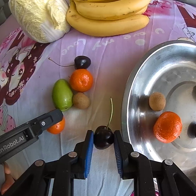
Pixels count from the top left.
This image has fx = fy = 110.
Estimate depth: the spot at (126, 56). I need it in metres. 0.178 m
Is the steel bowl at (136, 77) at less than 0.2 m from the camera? yes
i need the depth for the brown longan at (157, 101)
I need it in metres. 0.132 m
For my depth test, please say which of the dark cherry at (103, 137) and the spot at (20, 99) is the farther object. the spot at (20, 99)
